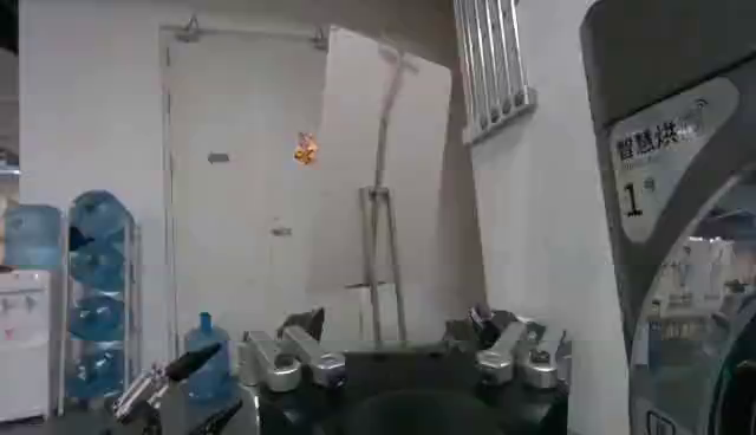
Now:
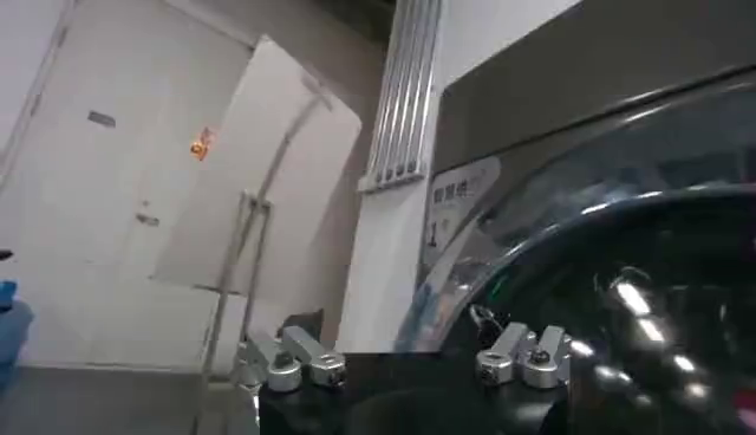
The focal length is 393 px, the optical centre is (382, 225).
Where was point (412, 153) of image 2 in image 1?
[514, 82]
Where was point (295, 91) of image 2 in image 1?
[379, 70]
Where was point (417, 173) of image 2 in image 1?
[527, 103]
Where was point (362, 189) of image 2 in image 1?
[467, 141]
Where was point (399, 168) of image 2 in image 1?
[505, 105]
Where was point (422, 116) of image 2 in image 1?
[513, 36]
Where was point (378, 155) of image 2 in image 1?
[475, 98]
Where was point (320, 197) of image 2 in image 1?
[433, 166]
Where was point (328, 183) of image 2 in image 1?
[437, 149]
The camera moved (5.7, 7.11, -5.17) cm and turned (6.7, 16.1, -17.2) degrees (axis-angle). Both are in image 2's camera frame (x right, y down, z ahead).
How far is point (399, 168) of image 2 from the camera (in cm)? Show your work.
Same point in image 1: (505, 105)
Lens distortion: small
Corrected for the turn = (505, 105) rotated by (-6.7, -16.1, 17.2) degrees = (411, 181)
Disparity in y = 181 − 168 = 13 px
Pixels from centre = 181 − 225 = -44 px
Depth = (focal length × move down − pixels from centre × move ahead) / disparity = (393 × 7.11 − (-44) × (-5.17)) / 13 = (2794.23 − 227.48) / 13 = 2566.75 / 13 = 197.4 cm
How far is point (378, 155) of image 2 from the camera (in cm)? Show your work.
Same point in image 1: (475, 98)
Lens distortion: small
Corrected for the turn = (475, 98) rotated by (-6.7, -16.1, 17.2) degrees = (388, 165)
Disparity in x = 388 − 378 = 10 px
Pixels from centre = 388 − 382 = 6 px
Depth = (focal length × move right − pixels from centre × move ahead) / disparity = (393 × 5.7 − 6 × (-5.17)) / 10 = (2240.1 − (-31.02)) / 10 = 2271.12 / 10 = 227.1 cm
